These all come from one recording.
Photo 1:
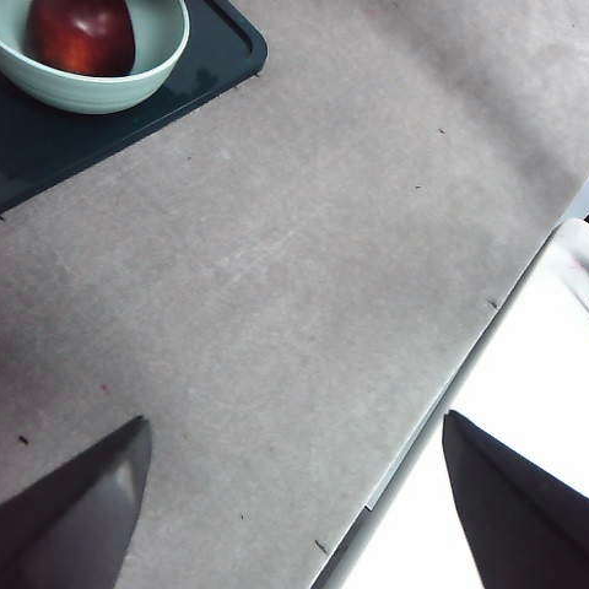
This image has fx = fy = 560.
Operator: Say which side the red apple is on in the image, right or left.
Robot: left
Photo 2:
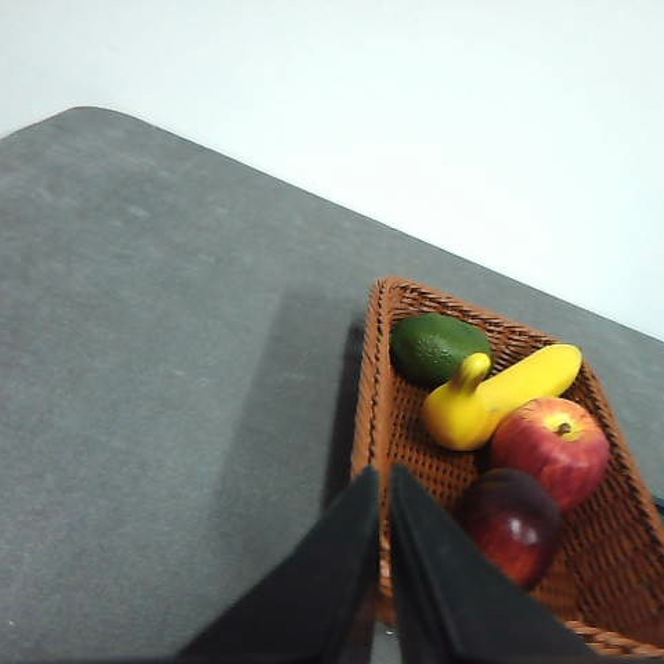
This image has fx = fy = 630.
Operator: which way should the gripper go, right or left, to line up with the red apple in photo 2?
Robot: right
